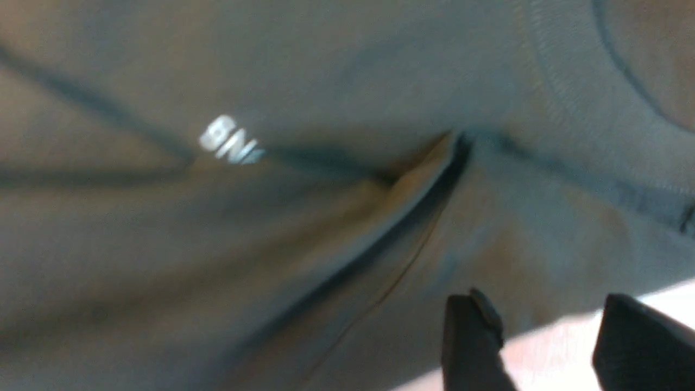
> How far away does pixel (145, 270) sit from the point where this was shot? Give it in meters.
0.175 m
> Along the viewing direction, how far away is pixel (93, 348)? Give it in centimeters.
18.1 cm
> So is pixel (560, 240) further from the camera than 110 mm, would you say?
yep
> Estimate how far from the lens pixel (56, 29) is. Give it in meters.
0.151 m
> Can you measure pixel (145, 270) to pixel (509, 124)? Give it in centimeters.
13.9 cm
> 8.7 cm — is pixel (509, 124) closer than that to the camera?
nope
